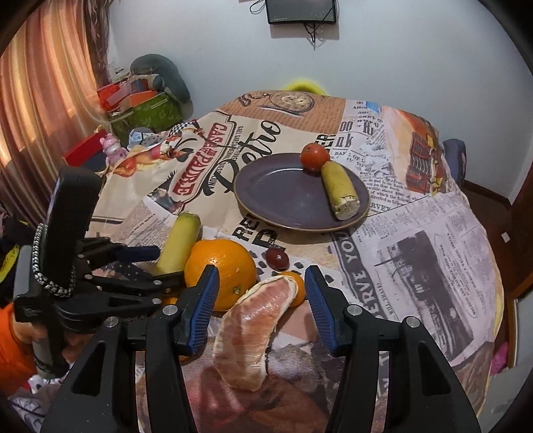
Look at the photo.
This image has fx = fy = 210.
Prompt: From where the camera stands, is the peeled pomelo segment at pixel (253, 329) or the dark grape at pixel (276, 258) closer?
Response: the peeled pomelo segment

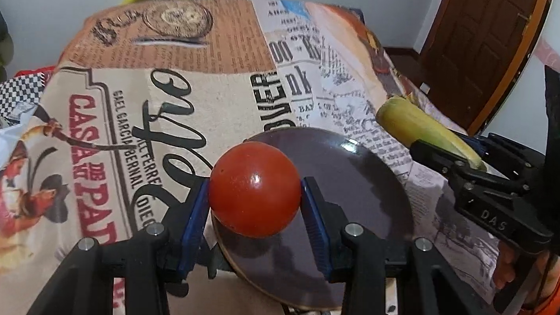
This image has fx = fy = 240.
Prompt: From where the camera stands, is the printed tablecloth at pixel (106, 119) or the red tomato at pixel (256, 187) closer?
Response: the red tomato

